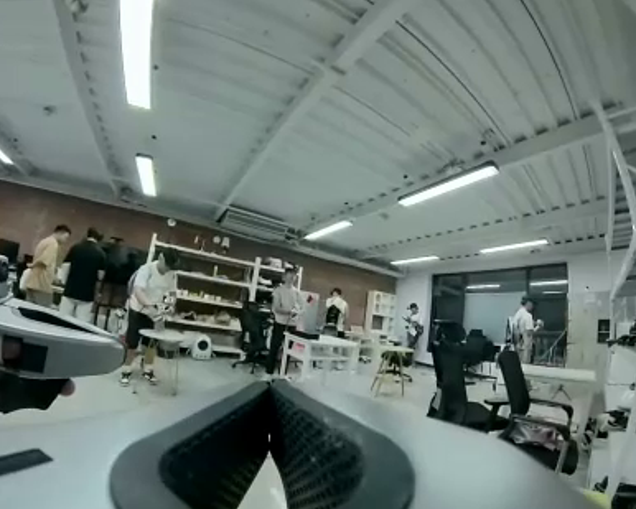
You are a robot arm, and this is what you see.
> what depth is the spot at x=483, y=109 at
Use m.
1.87 m
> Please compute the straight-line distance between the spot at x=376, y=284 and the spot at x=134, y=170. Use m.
5.40 m
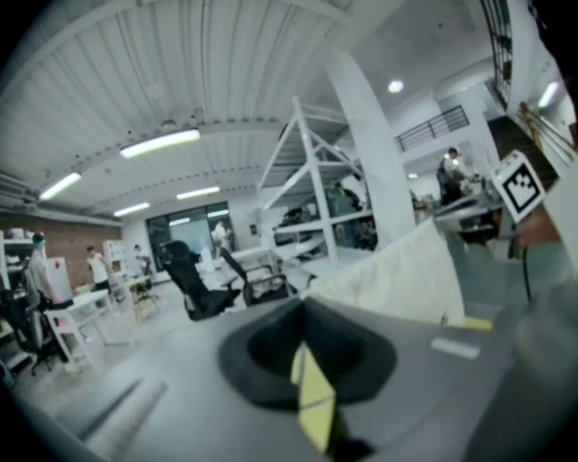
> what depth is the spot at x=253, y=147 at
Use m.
3.00 m
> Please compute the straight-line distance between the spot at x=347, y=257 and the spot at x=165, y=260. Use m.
1.70 m
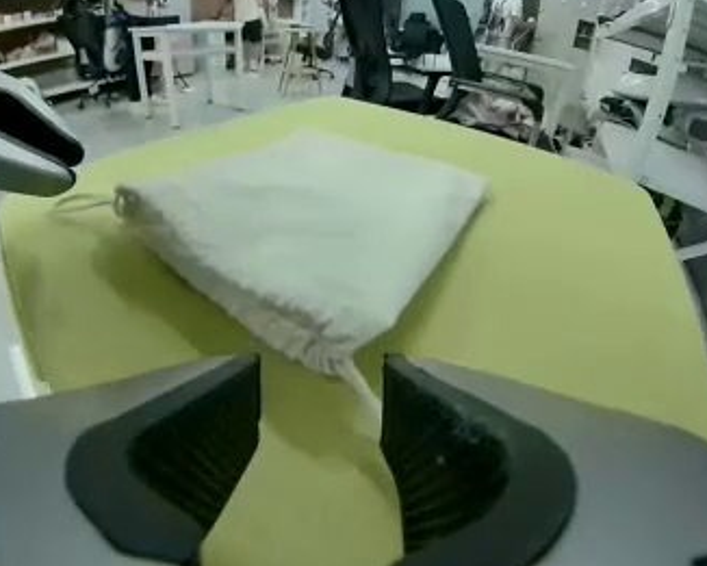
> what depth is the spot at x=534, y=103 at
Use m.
0.94 m
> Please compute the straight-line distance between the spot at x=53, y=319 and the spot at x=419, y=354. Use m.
0.24 m
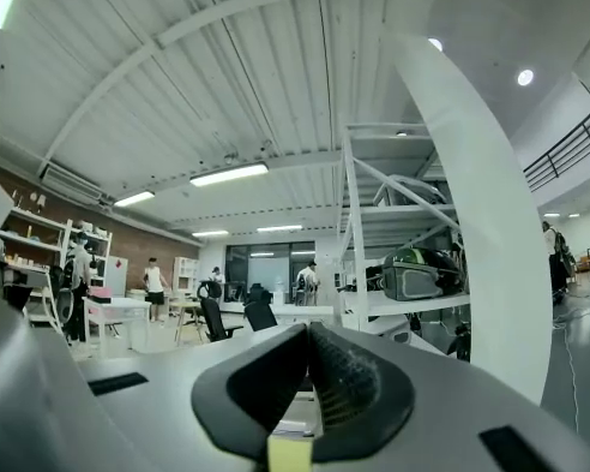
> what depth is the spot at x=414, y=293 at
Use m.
0.69 m
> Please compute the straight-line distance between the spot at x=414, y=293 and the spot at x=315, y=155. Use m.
2.20 m
